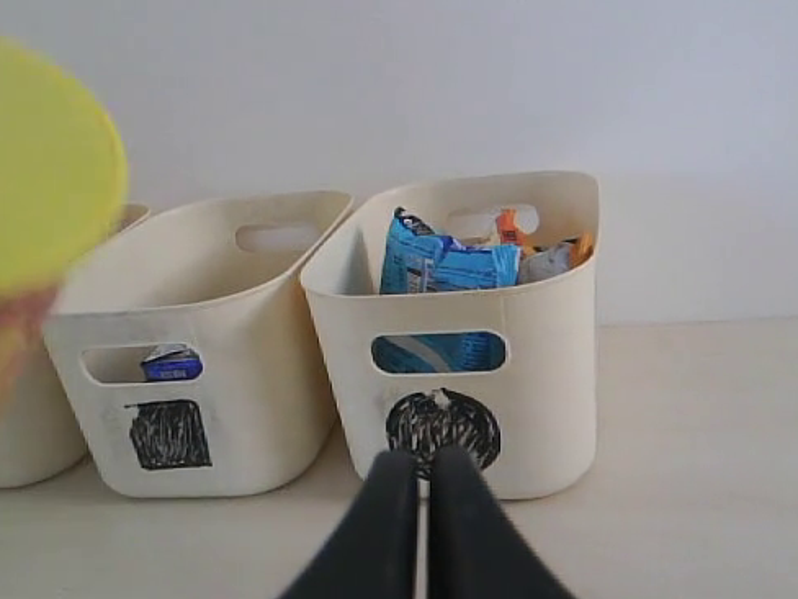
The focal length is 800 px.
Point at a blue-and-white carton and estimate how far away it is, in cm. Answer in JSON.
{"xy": [172, 362], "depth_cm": 50.2}
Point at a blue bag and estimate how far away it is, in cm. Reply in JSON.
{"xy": [442, 262], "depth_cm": 50.5}
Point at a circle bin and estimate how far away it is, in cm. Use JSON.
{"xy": [542, 406], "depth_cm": 45.9}
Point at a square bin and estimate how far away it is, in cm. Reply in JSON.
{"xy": [206, 341], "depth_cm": 48.3}
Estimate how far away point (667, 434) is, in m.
0.54
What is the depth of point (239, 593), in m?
0.45
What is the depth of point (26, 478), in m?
0.59
